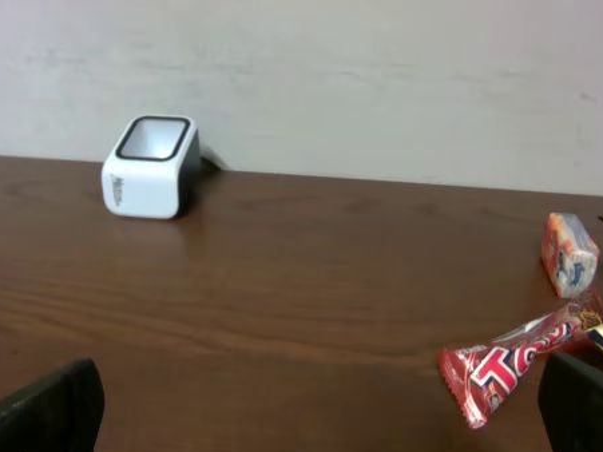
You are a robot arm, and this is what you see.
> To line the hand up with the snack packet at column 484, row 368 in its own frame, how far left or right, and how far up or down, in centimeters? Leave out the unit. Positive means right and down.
(+12.2, +14.3)
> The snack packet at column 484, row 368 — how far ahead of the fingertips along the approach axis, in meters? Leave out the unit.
0.173
